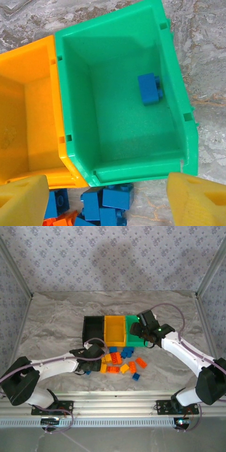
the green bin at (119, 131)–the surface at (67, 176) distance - 8.5 centimetres
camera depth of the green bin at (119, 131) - 24.7 centimetres
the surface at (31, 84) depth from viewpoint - 29.8 centimetres
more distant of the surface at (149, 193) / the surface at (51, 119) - the surface at (51, 119)
